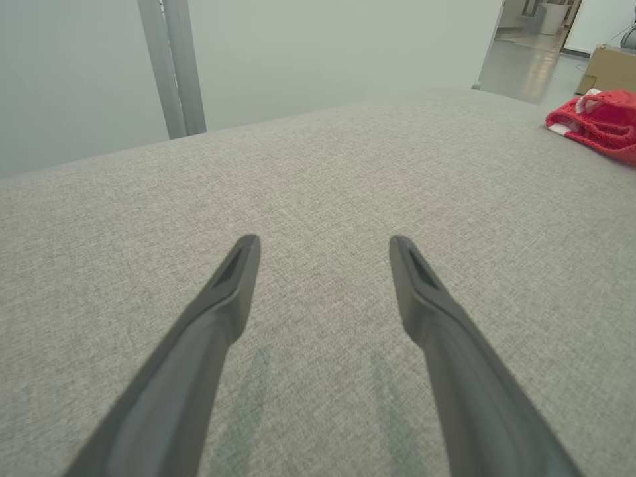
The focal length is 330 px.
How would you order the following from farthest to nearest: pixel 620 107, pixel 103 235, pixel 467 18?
1. pixel 467 18
2. pixel 620 107
3. pixel 103 235

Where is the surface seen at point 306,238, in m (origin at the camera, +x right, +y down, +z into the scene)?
(-0.007, 0.000, 0.187)

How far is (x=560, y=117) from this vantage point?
0.369m

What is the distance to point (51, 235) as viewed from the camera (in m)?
0.181

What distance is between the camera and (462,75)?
1.022m

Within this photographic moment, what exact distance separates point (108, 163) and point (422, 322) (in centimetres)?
28.5

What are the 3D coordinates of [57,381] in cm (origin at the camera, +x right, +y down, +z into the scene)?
(-9.8, 5.4, 11.8)

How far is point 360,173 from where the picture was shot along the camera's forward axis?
0.252 metres

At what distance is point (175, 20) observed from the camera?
1.623ft

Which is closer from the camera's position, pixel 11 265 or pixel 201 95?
pixel 11 265

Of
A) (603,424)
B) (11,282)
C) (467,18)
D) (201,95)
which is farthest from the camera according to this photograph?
(467,18)

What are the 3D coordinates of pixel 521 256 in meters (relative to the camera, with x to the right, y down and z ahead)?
(0.120, 0.011, 0.190)

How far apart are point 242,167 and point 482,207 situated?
0.180m

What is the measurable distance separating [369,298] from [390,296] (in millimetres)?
11

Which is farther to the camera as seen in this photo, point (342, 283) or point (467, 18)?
point (467, 18)

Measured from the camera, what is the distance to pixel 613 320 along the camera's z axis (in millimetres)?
164

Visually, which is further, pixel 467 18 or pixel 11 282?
pixel 467 18

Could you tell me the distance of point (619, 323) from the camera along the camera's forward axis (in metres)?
0.163

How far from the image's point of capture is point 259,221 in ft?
0.649

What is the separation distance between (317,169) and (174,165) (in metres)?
0.116

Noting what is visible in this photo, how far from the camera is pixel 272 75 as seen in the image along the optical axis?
64.8 centimetres

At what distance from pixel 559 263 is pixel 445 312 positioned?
161 millimetres

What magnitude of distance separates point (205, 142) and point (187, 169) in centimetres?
7.1
